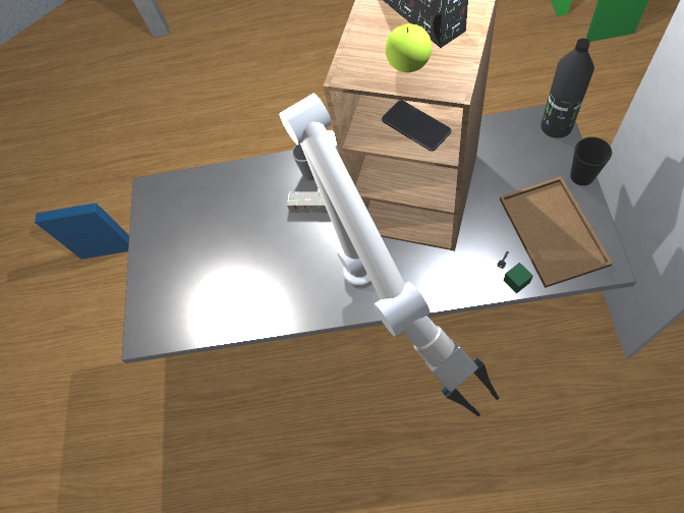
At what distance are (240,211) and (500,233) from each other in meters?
0.734

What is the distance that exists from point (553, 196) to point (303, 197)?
68.0 centimetres

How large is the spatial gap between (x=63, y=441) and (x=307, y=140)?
185.3cm

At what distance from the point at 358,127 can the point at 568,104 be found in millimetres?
621

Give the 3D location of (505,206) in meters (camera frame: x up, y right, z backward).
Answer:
(0.135, 0.439, -1.528)

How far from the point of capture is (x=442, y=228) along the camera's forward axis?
5.021 feet

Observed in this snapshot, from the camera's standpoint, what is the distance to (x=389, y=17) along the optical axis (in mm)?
1104

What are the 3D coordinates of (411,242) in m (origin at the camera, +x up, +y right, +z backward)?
(0.037, 0.189, -1.536)

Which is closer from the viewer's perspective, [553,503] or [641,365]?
[553,503]

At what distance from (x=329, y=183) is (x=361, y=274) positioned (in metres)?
0.492

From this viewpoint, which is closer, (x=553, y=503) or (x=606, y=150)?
(x=606, y=150)

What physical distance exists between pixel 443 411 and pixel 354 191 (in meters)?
1.334

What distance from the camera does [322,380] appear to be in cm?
220.3

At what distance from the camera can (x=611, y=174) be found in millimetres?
1953

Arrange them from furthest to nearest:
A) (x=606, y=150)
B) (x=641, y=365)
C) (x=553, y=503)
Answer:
(x=641, y=365) > (x=553, y=503) > (x=606, y=150)

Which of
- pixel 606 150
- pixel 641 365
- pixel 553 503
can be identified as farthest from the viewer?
pixel 641 365

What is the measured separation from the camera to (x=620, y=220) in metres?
1.939

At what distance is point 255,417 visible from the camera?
2.174 m

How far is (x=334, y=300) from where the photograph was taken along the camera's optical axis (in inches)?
58.82

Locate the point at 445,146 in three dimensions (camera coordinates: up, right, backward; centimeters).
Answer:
(23.1, 21.6, -118.7)

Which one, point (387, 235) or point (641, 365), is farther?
point (641, 365)

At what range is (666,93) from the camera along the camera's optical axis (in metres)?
1.524

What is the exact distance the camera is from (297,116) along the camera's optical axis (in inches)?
39.98
